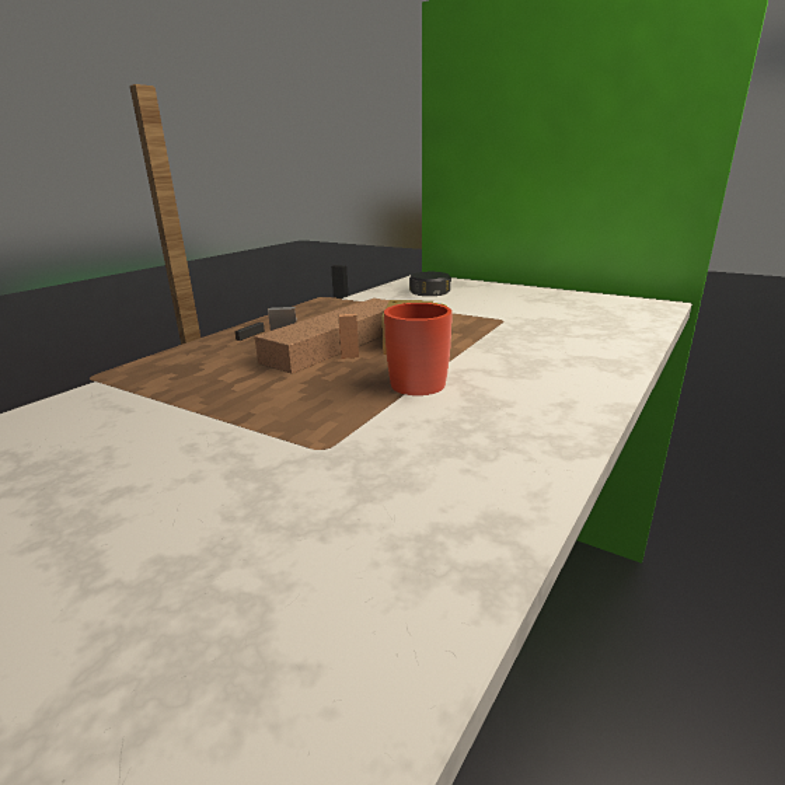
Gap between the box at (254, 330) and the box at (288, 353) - 10cm
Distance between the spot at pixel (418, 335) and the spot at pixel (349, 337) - 17cm
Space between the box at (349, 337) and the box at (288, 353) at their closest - 1cm
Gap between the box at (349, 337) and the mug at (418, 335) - 5cm
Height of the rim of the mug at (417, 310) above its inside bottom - 9cm
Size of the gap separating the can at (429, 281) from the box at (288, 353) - 19cm
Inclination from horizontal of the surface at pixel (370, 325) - 90 degrees
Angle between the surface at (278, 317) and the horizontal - 89 degrees
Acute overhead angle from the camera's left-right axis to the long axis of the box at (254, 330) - 60 degrees
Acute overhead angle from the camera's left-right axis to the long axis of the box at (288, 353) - 53 degrees
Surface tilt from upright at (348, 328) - 0 degrees
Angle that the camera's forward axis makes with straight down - 66 degrees
